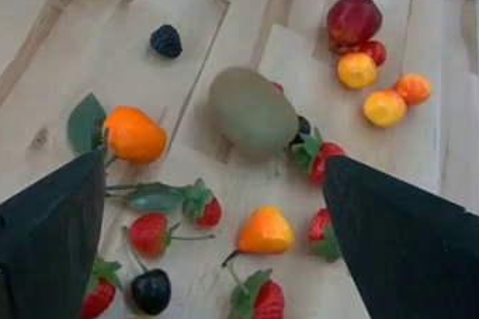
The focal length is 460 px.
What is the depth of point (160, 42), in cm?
35.7
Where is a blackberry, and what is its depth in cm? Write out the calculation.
Position in the image: (163, 38)
Edges: (156, 30), (180, 54)
Size in the image = √((180 - 156)² + (54 - 30)²) = 34 px
Real size ≈ 2.7 cm
Distance = focal length · real size / size in the image = 460 · 2.7 / 34 = 36.5 cm
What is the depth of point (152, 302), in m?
0.26
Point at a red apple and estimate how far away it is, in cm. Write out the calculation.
Position in the image: (354, 13)
Edges: (327, 23), (379, 23)
Size in the image = 379 - 327 = 52 px
Real size ≈ 4.5 cm
Distance = focal length · real size / size in the image = 460 · 4.5 / 52 = 39.8 cm
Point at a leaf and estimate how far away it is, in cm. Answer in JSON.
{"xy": [89, 114], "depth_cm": 32.1}
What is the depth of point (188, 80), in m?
0.36
